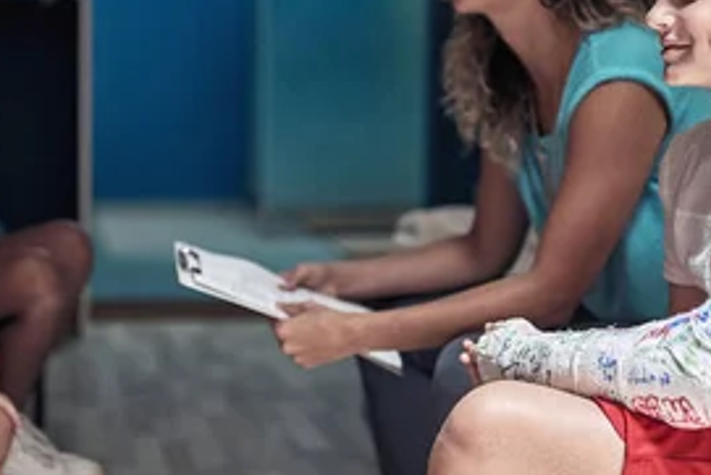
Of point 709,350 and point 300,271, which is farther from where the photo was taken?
point 300,271

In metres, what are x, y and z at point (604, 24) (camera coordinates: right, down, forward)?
(0.32, -0.27, 2.01)

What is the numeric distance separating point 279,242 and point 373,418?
3961 millimetres

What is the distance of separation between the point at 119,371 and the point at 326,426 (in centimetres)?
74

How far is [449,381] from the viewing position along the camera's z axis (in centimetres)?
188

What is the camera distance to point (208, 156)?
23.8 feet

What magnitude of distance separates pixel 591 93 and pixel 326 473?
1.35 m

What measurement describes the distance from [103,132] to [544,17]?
5.28 meters

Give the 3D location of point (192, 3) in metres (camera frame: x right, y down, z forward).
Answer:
(-0.75, -1.07, 7.13)

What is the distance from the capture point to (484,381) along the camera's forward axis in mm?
1574

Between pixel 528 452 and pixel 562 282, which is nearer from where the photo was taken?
pixel 528 452

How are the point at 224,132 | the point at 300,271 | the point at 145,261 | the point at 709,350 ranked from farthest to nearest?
1. the point at 224,132
2. the point at 145,261
3. the point at 300,271
4. the point at 709,350

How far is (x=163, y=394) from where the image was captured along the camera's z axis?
3.68m

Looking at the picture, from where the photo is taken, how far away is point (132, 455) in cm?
314

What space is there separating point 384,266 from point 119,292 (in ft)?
8.86

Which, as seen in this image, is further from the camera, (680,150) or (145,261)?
(145,261)

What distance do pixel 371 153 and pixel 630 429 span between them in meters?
5.18

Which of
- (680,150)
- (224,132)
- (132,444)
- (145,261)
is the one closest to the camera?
(680,150)

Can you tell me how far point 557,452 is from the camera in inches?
56.3

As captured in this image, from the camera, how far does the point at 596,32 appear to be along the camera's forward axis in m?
1.99

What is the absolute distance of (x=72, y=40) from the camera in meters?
4.74

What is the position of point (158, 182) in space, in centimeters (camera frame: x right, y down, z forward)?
(-92, -26, 725)

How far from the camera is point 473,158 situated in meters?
3.46
